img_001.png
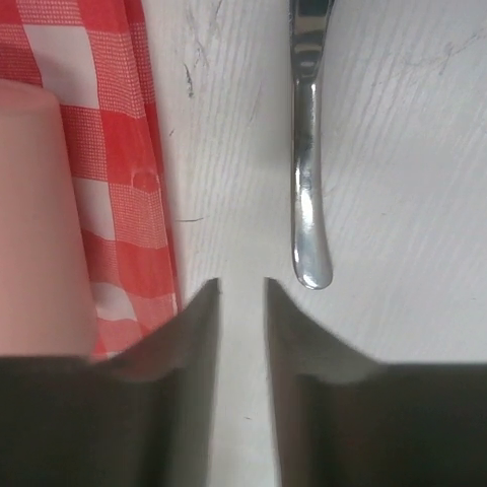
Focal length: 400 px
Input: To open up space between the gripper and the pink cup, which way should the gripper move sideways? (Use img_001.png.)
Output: Right
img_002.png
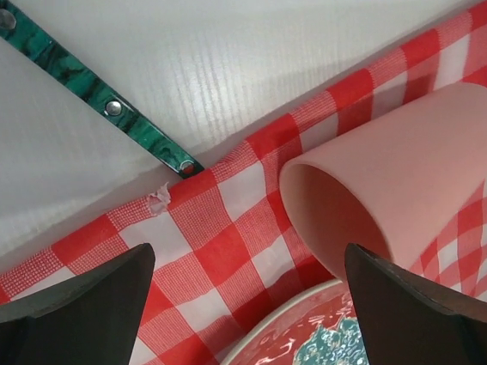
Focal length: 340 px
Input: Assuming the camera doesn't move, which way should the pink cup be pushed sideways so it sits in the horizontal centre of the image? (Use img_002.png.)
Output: Left
